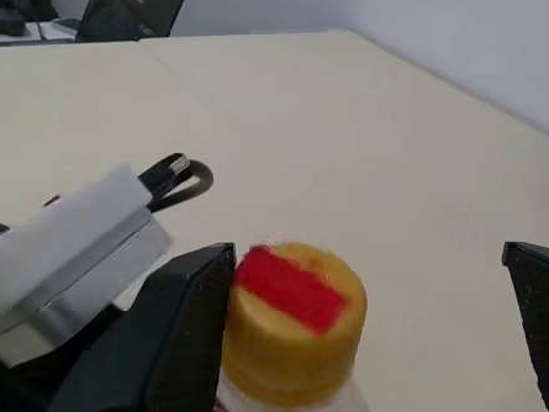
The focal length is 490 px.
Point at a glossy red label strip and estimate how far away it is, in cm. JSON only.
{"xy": [291, 289], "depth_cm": 9.6}
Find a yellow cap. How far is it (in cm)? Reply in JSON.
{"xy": [285, 365], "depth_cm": 9.1}
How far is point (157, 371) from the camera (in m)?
0.06
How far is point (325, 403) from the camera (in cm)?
10.2
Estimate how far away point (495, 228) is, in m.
0.45
